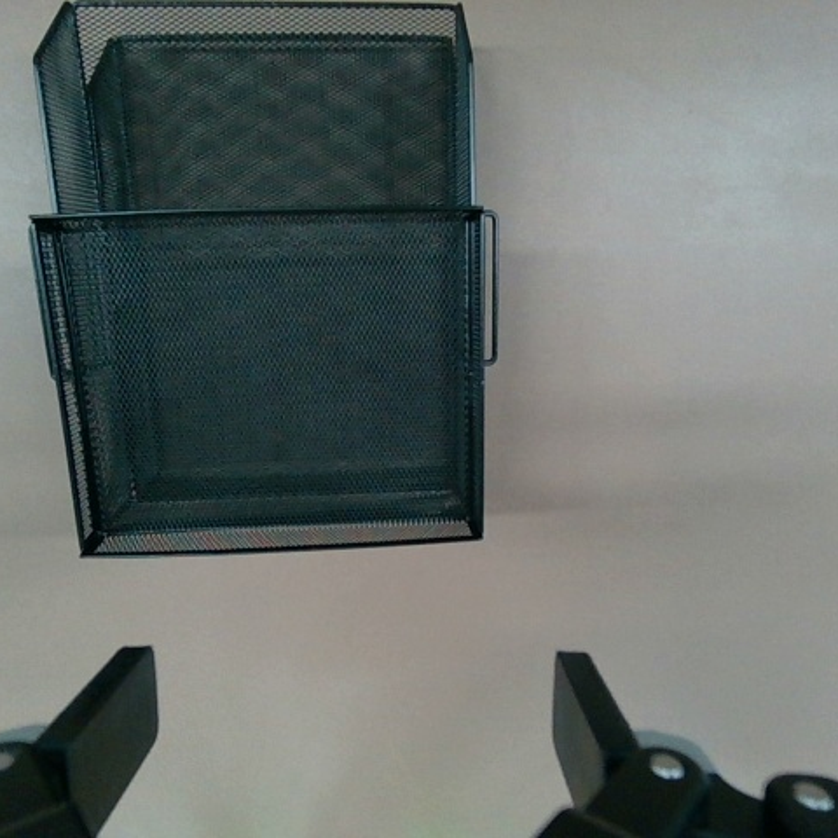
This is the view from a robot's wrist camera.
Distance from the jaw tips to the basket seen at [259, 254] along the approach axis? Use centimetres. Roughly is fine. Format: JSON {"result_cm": 35}
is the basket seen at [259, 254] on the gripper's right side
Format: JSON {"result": false}
